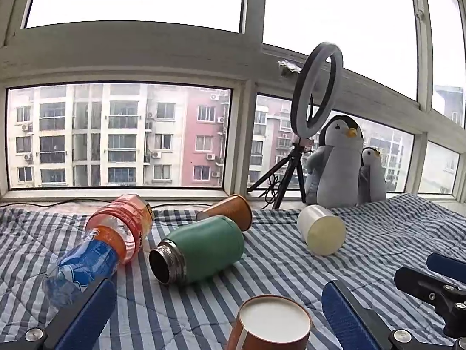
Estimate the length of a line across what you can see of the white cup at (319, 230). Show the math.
True size ≈ 7.4 cm
Endpoints: (307, 248), (332, 212)
Size in the image = √((332 - 307)² + (248 - 212)²) = 44 px
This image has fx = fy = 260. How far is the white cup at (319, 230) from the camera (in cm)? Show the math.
Depth = focal length · true size / size in the image = 260 · 7.4 / 44 = 43.7 cm
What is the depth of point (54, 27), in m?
0.429
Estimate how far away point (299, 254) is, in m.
0.431
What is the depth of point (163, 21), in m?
0.531
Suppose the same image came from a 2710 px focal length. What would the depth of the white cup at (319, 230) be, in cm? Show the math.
Depth = focal length · true size / size in the image = 2710 · 7.4 / 44 = 455.8 cm
